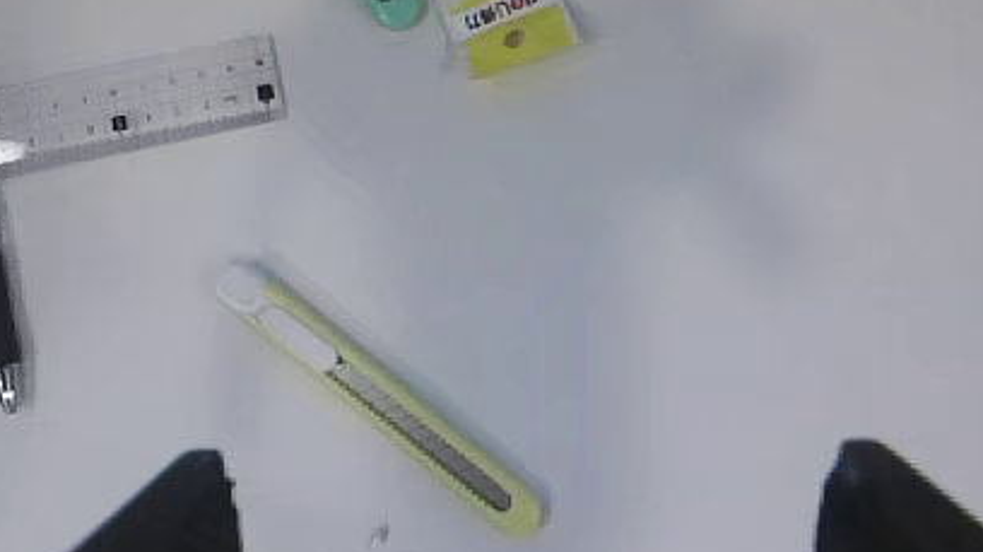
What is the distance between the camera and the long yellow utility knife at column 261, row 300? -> 38.0 centimetres
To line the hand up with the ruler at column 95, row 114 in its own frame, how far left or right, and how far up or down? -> 13.8 centimetres to the left, 5.6 centimetres down
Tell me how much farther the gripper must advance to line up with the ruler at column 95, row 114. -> 28.6 centimetres
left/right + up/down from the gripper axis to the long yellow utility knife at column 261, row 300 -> 7.8 centimetres to the left, 10.4 centimetres down
